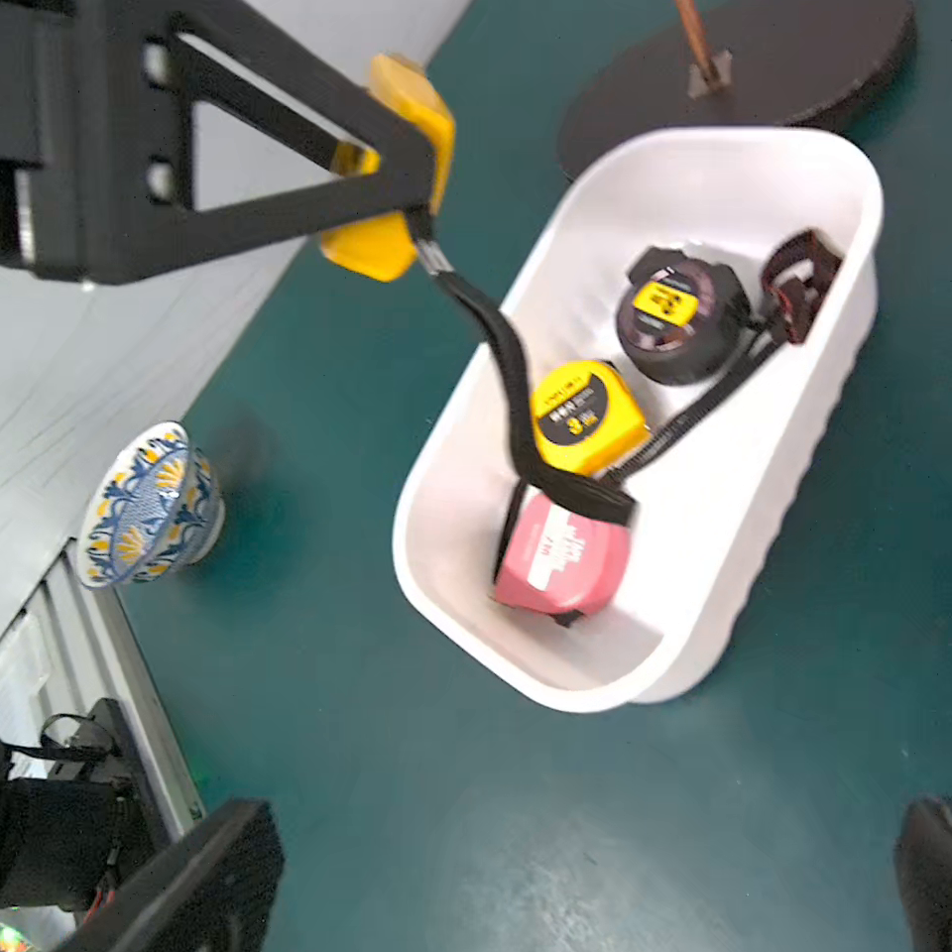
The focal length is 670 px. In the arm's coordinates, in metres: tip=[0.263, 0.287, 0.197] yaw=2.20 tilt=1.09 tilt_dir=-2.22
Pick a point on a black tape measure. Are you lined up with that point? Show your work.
Black tape measure: pixel (675, 312)
Going straight down, the gripper lands at: (822, 887)
Offset right in the image ≈ -0.017 m
Offset up in the image ≈ 0.215 m
Image right, in the arm's axes = (cos(yaw), sin(yaw)) = (cos(2.20), sin(2.20)) = (-0.589, 0.808)
Image up, in the arm's axes = (-sin(yaw), cos(yaw)) = (-0.808, -0.589)
Move = offset right · image right + offset up · image up = -0.017 · (-0.589, 0.808) + 0.215 · (-0.808, -0.589) = (-0.164, -0.140) m
Target = tip + move = (0.263, 0.287) + (-0.164, -0.140) = (0.099, 0.147) m
Length of the move = √((-0.164)² + (-0.140)²) = 0.216 m
Lined up (within 0.02 m)? 0.216 ≥ 0.02, so no
